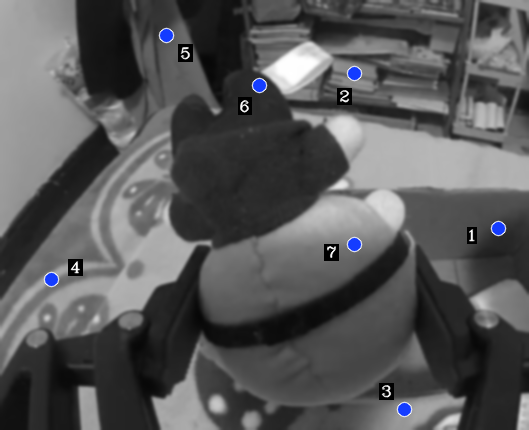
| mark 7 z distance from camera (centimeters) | 8.2 |
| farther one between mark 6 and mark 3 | mark 3 |
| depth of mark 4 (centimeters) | 38.1 |
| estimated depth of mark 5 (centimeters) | 94.3 |
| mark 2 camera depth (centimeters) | 100.3 |
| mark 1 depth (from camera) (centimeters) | 25.7 |
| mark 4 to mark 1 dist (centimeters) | 50.4 |
